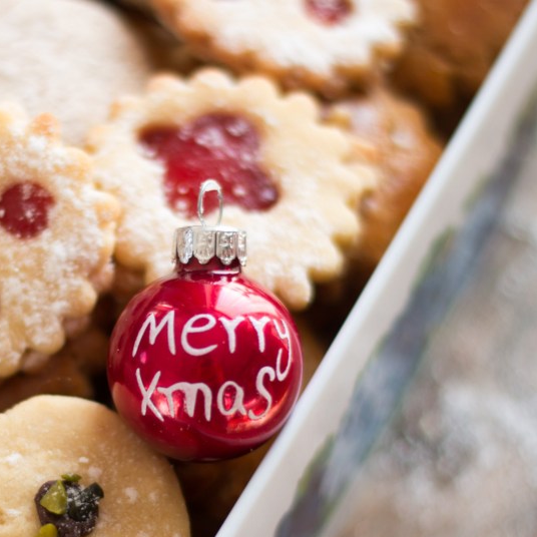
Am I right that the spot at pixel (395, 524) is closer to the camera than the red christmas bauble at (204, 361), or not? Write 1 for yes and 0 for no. 0
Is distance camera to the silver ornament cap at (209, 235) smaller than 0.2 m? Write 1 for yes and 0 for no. 0
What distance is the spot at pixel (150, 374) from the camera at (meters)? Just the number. 0.285
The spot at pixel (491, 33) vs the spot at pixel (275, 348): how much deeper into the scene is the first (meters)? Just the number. 0.098
